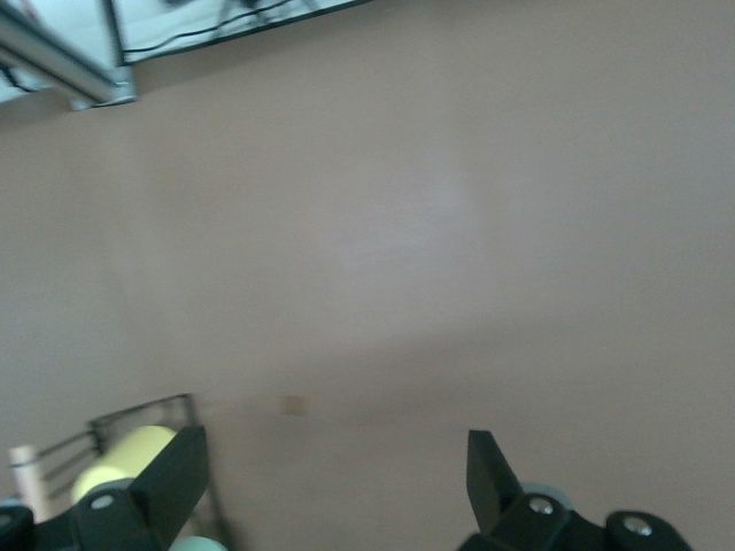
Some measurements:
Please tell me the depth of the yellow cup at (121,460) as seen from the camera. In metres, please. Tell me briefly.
The yellow cup at (121,460) is at a depth of 0.427 metres.
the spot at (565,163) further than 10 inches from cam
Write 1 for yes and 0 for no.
1
